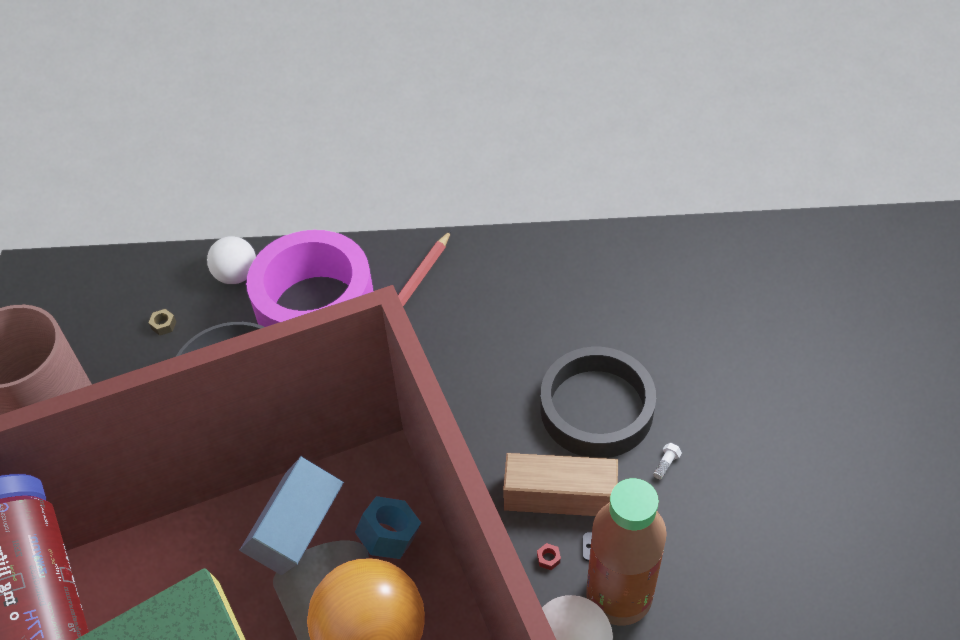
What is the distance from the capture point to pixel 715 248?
1017 mm

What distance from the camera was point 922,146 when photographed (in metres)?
2.14

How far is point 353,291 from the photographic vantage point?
940 mm

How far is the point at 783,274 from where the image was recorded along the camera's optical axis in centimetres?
99.6

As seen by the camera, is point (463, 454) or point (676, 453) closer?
point (463, 454)

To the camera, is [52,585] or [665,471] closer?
[52,585]

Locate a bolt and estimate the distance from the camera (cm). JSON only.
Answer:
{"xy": [667, 459], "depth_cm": 87.6}

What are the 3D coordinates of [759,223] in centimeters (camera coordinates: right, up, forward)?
(25.8, 8.9, 103.3)

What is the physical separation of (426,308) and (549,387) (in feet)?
0.48

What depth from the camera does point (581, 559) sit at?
2.752 ft

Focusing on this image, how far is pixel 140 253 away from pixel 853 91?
1656mm

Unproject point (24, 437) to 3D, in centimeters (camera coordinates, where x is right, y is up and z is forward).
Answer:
(-30.1, -7.8, 73.7)

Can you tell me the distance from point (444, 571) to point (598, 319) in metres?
0.27

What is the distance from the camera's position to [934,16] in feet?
7.79

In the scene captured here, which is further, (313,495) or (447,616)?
(447,616)

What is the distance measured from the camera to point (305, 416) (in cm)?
84.2

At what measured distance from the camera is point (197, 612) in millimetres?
666
